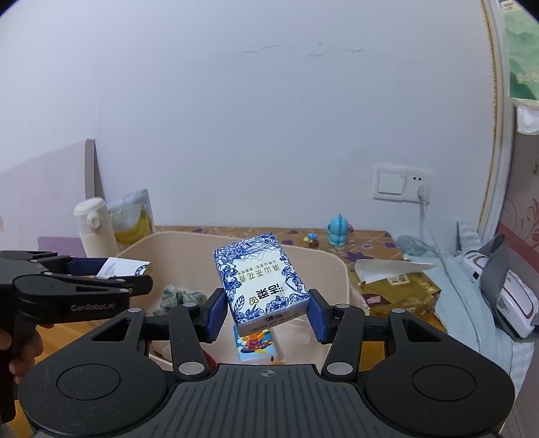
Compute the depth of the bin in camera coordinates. Close to 0.286 metres.
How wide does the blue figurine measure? About 0.058 metres across.
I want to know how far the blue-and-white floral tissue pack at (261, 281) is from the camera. The blue-and-white floral tissue pack at (261, 281) sits about 0.132 metres away.
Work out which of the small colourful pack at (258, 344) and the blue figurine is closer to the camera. The small colourful pack is in front.
